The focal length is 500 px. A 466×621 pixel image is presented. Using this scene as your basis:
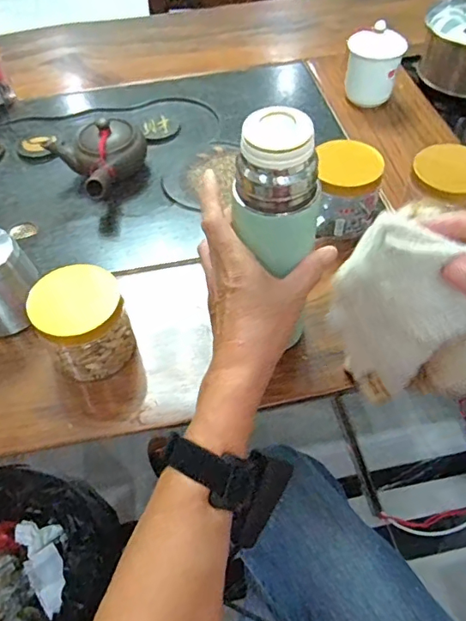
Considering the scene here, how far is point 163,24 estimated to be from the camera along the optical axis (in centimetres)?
95.2

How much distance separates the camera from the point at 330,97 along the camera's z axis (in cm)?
77.6

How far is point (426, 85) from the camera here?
2.577 ft

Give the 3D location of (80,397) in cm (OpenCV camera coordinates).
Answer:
(-14.9, 8.5, 48.0)

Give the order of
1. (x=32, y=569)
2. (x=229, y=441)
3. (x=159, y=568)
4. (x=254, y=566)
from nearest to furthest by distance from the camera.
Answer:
1. (x=159, y=568)
2. (x=229, y=441)
3. (x=254, y=566)
4. (x=32, y=569)

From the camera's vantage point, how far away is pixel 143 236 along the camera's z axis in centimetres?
61.7

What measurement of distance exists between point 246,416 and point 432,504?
0.918 metres

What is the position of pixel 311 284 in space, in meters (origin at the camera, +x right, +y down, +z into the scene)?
(0.062, -0.019, 0.401)

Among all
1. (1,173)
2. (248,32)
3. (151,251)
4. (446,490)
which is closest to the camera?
(151,251)

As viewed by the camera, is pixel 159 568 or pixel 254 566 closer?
pixel 159 568

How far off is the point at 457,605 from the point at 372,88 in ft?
3.176

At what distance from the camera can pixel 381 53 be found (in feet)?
2.322

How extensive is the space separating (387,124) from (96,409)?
0.568 metres

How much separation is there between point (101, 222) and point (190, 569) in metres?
0.444

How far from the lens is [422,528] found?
1.067 m

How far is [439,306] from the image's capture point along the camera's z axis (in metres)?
0.307

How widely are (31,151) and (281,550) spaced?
619 millimetres

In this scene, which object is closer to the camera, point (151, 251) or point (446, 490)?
point (151, 251)

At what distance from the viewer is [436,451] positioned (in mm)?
1163

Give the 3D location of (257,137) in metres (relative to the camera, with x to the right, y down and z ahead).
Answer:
(0.015, -0.112, 0.337)

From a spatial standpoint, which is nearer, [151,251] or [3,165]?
[151,251]

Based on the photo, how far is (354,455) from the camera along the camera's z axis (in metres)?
1.143

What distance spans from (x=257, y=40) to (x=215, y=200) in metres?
0.641
